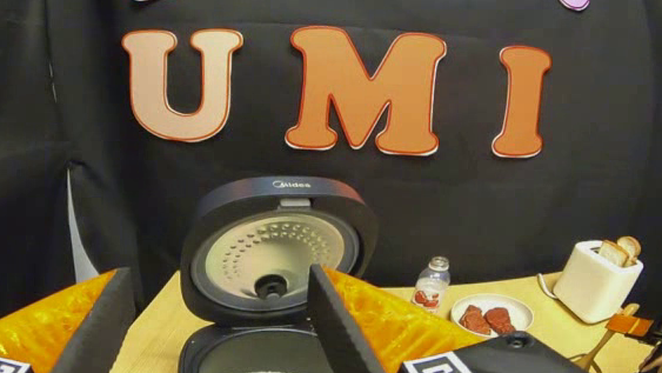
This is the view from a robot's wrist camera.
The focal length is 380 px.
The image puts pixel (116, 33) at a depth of 31.3 inches.
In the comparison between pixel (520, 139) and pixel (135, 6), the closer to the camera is pixel (135, 6).
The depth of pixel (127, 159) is 37.7 inches.
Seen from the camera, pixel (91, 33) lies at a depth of 31.3 inches.
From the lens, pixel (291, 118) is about 34.0 inches away.
